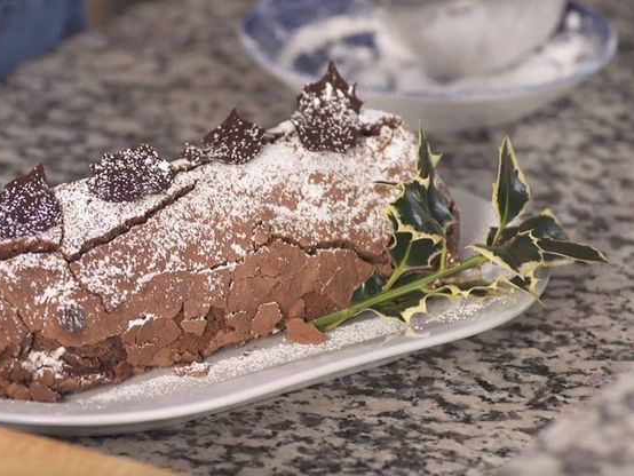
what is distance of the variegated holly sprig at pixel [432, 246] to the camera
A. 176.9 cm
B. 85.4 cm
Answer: B
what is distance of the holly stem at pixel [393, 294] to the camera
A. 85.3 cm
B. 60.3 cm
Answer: A
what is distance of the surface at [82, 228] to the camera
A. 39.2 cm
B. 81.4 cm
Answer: B
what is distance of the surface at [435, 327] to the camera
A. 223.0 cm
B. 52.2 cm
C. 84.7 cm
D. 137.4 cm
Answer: C
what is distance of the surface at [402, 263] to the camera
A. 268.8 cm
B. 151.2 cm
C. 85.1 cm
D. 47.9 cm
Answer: C
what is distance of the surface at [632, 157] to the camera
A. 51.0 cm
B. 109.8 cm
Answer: B
